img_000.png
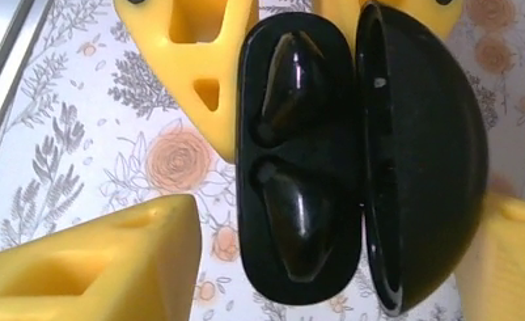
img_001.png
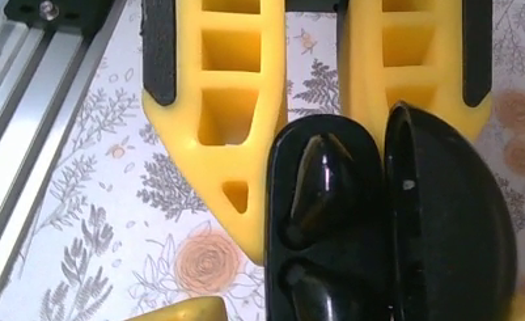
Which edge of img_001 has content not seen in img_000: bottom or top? Top
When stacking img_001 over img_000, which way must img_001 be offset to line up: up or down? Up
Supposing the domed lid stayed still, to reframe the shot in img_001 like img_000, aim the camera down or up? Down
